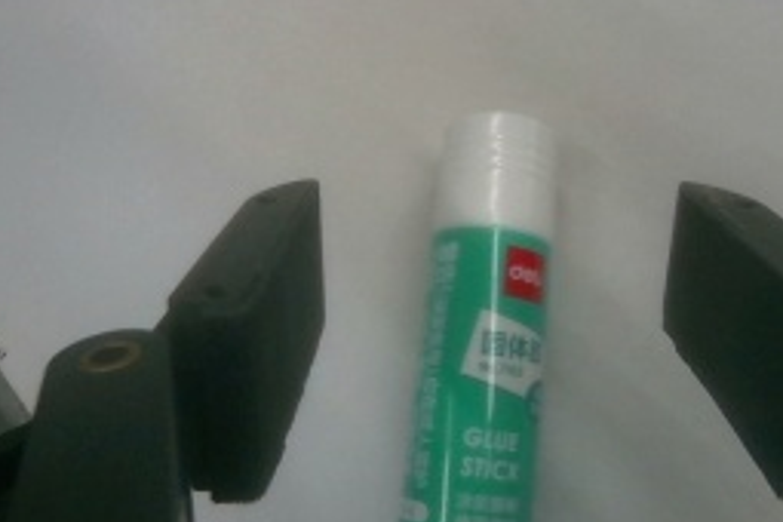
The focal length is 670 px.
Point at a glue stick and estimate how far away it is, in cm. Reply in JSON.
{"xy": [471, 477], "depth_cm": 11.5}
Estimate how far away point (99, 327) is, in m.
0.157
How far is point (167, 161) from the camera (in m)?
0.172
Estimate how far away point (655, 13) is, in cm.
17.5
